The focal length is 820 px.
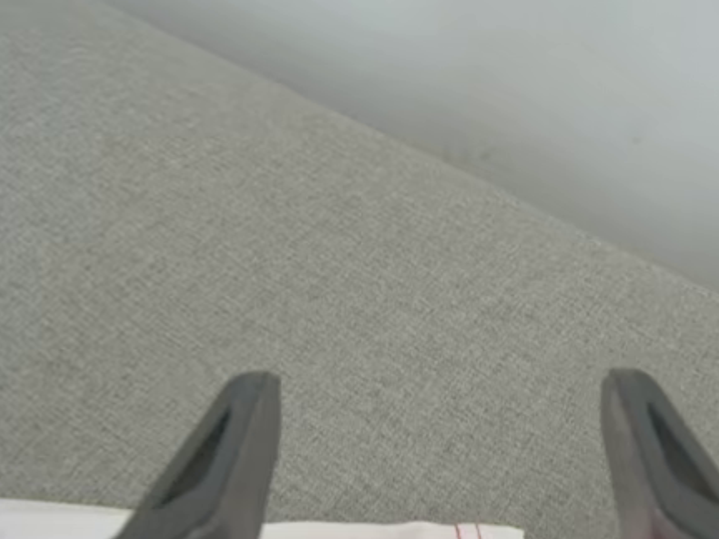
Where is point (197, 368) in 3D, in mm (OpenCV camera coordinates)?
(-47, 29, 246)

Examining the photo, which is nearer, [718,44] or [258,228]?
[258,228]

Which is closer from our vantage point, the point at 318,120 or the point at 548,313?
the point at 548,313

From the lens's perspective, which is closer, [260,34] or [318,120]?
[318,120]

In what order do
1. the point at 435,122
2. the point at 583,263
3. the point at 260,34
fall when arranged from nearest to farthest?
the point at 583,263
the point at 435,122
the point at 260,34

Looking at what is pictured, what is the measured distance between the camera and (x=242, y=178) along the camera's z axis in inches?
11.81

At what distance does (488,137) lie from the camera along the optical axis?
1.505ft

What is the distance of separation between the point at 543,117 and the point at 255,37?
21.2 centimetres

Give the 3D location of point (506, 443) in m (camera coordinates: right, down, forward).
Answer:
(0.042, 0.049, 0.226)

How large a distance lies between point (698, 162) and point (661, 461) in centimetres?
31.9

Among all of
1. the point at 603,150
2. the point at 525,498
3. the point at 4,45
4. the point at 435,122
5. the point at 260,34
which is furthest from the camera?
the point at 260,34

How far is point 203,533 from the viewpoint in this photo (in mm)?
79

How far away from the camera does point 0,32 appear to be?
0.361 m

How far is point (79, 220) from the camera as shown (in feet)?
0.941

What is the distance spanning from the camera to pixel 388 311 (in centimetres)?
25.8

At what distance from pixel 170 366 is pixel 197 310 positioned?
0.022 m

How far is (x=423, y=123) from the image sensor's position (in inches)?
19.19

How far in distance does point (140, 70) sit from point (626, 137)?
0.223m

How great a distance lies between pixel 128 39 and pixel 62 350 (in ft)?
0.524

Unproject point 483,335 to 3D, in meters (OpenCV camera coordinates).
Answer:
(0.039, 0.021, 0.252)

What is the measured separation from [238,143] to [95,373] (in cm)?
10.6

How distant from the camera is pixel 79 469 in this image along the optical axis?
22.8cm

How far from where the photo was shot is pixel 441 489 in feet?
0.715
